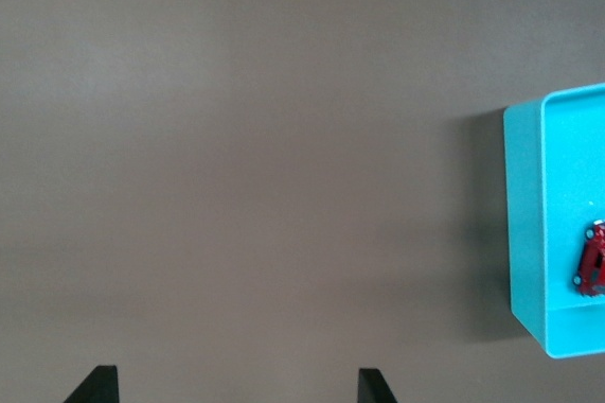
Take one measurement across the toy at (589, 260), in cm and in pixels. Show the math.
Real span ≈ 9.5 cm
Edge pixels: (589, 228), (589, 295)
Apparent span = 295 − 228 = 67 px
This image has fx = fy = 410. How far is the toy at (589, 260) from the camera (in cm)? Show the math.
Depth = focal length × real span / apparent span = 410 × 9.5 / 67 = 58.1 cm
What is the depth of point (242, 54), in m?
0.53
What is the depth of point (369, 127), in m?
0.55
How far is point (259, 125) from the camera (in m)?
0.55
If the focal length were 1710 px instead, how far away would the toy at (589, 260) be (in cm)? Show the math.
Depth = focal length × real span / apparent span = 1710 × 9.5 / 67 = 242.5 cm
